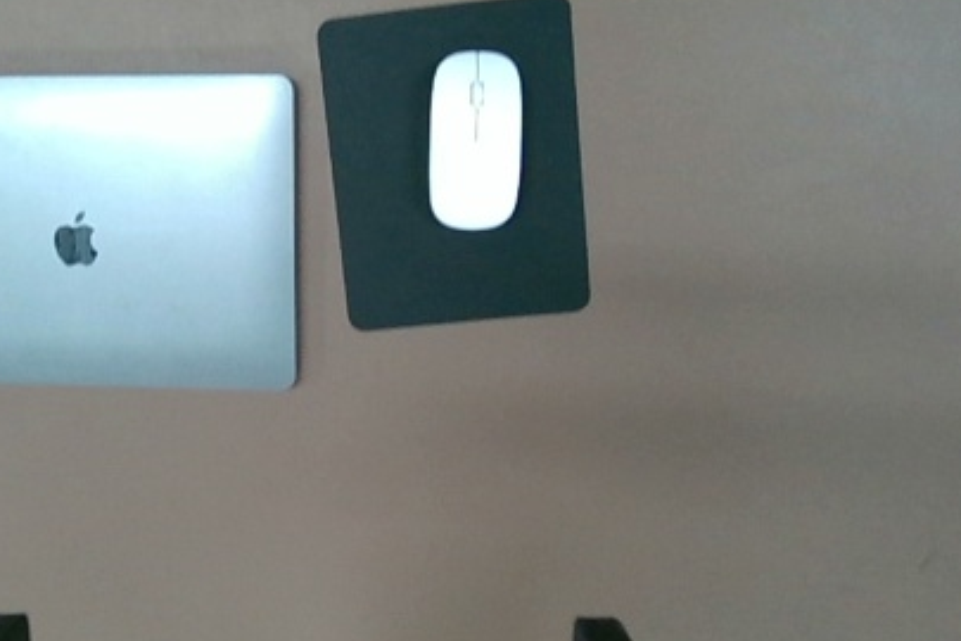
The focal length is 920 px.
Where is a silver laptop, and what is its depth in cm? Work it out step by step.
Pixel: (69, 229)
Endpoints: (72, 76), (75, 382)
Apparent size = sqrt((75 - 72)**2 + (382 - 76)**2) = 306 px
True size ~ 21.1 cm
Distance = focal length * true size / apparent size = 920 * 21.1 / 306 = 63.4 cm
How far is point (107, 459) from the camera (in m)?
0.67
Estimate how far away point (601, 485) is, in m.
0.65
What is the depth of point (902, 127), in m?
0.59
